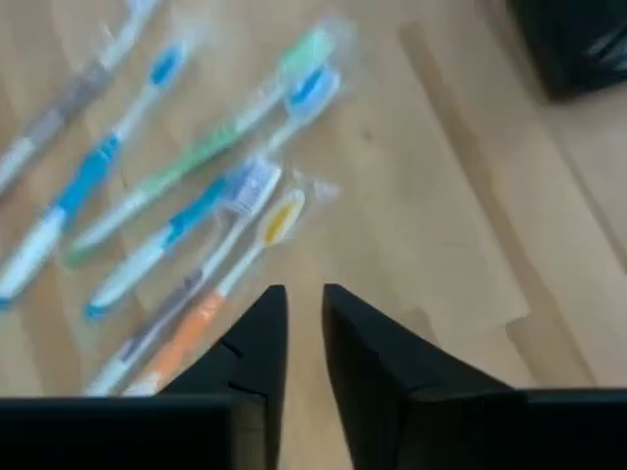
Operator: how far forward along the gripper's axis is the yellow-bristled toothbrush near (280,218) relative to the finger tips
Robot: ~0.11 m.
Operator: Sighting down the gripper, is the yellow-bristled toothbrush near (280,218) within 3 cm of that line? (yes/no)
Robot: Yes.
